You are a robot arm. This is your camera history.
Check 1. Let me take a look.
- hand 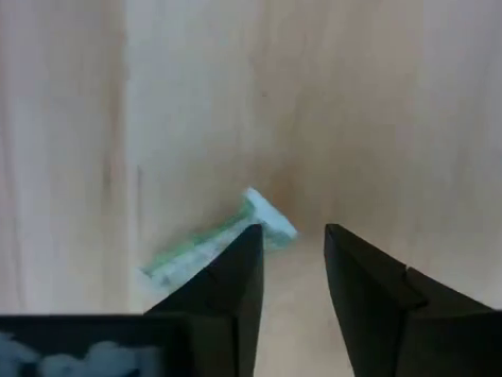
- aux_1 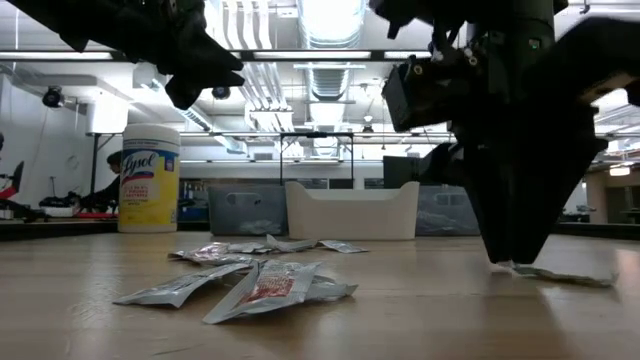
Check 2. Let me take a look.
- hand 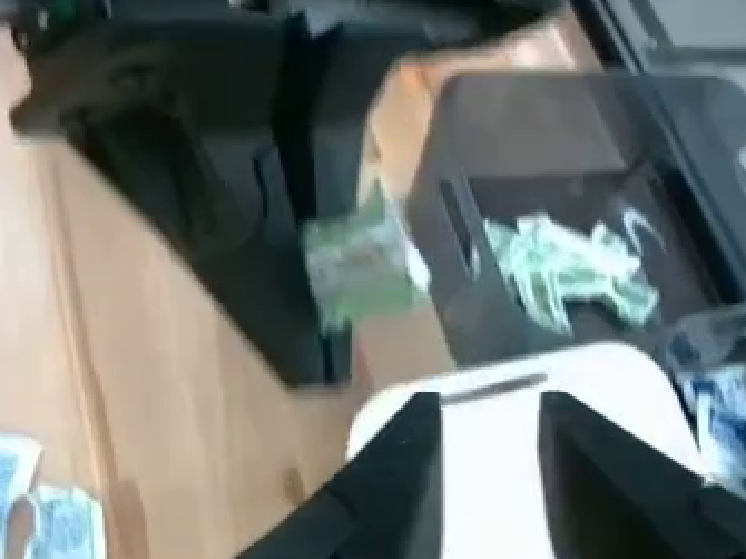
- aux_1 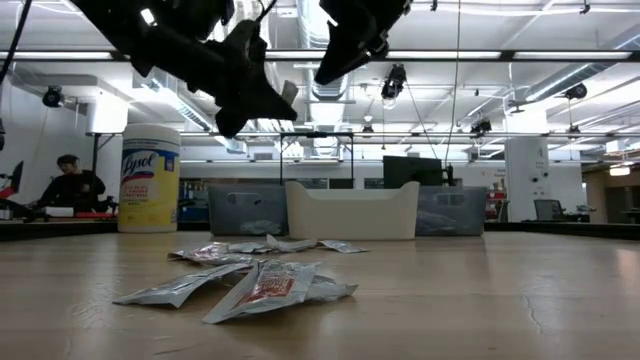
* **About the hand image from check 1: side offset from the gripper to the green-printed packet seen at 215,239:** 1.1 in left
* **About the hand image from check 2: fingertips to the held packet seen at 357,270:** 2.3 in
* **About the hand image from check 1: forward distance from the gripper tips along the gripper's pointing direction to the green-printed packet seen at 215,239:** 0.3 in
